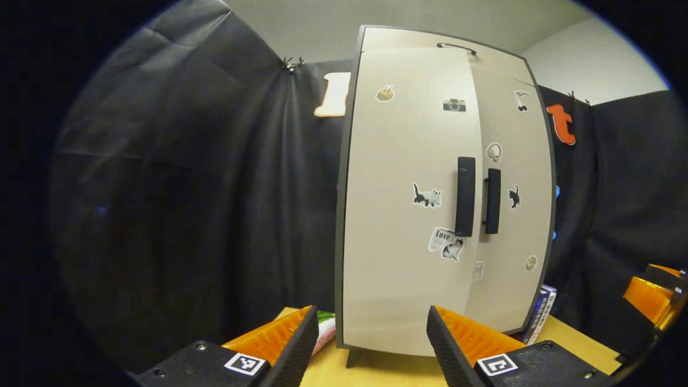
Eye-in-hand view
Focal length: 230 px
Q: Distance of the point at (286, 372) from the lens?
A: 63 mm
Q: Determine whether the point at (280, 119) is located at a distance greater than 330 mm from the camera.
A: Yes
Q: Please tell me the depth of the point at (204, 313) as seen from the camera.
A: 375 mm
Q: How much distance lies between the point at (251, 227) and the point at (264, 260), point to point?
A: 145 mm
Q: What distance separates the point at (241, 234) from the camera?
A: 601 mm
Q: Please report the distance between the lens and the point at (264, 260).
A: 706 mm
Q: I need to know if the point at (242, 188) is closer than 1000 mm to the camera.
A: Yes
